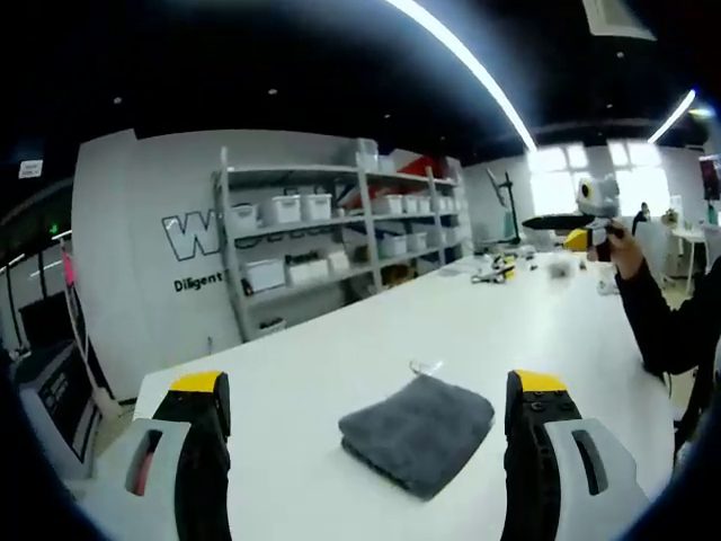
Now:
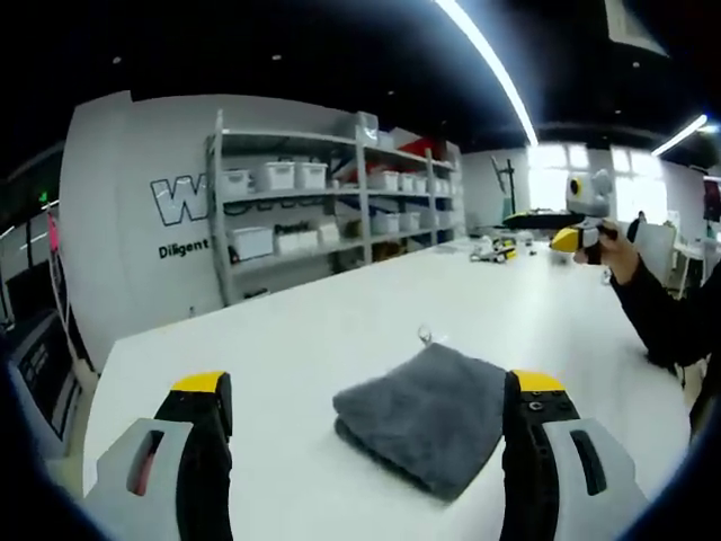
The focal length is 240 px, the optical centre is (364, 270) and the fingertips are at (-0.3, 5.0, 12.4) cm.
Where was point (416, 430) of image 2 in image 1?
[401, 444]
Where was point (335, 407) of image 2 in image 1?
[340, 429]
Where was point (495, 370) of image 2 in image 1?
[471, 395]
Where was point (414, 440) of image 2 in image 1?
[398, 451]
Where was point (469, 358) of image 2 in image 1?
[450, 386]
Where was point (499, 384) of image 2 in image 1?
[475, 407]
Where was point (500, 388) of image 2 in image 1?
[476, 410]
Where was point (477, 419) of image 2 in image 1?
[452, 435]
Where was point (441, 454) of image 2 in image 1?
[418, 461]
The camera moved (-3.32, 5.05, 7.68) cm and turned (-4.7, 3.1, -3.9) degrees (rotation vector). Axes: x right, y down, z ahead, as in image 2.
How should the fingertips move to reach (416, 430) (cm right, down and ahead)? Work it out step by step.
In image 1: (401, 444)
Lens distortion: too large to triangulate
Depth ≈ 20.0 cm
Right of the camera ≈ 5.2 cm
Down from the camera ≈ 16.3 cm
From the fingertips = (right, down, depth) − fingertips = (5.2, 16.3, 20.0) − (-0.3, 5.0, 12.4) = (5.5, 11.3, 7.6) cm
Between the fingers? no
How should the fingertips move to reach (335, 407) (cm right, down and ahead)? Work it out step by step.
In image 1: (340, 429)
Lens distortion: too large to triangulate
Depth ≈ 23.6 cm
Right of the camera ≈ -3.3 cm
Down from the camera ≈ 15.4 cm
From the fingertips = (right, down, depth) − fingertips = (-3.3, 15.4, 23.6) − (-0.3, 5.0, 12.4) = (-3.0, 10.4, 11.2) cm
Between the fingers? no
